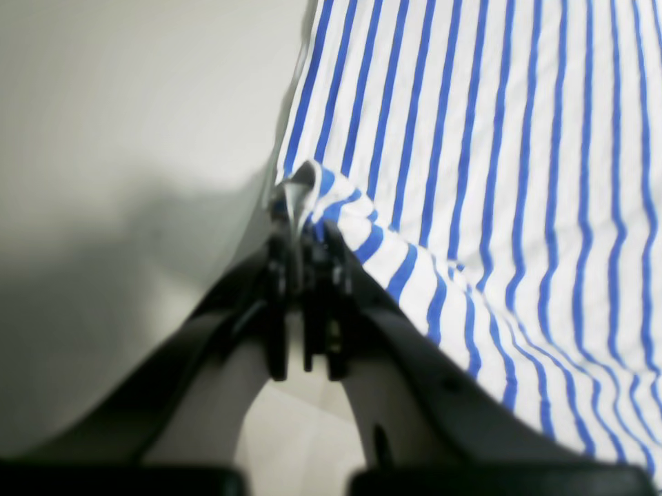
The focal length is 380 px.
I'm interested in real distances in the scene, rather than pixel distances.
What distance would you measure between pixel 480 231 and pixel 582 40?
0.151 meters

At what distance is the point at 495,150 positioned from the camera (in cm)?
23.1

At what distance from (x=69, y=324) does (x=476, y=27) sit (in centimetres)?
30.4

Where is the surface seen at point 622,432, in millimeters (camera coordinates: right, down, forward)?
(152, 97, 205)

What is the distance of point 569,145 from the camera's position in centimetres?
23.3

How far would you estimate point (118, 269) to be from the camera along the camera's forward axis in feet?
0.662

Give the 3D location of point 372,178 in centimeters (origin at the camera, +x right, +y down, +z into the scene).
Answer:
(2.3, -4.0, 22.0)

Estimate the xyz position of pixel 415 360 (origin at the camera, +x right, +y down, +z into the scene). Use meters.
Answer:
(0.015, 0.020, 0.067)

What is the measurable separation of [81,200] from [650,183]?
1.104 feet

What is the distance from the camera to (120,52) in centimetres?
23.1

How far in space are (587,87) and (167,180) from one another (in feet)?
0.864

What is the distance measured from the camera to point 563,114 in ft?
0.783

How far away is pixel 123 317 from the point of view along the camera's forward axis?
7.72 inches

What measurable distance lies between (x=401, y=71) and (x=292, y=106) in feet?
0.238

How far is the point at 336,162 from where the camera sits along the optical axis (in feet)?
0.722

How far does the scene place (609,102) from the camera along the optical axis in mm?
244

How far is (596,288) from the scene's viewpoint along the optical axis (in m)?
0.217

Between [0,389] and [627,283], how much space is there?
34.9 centimetres
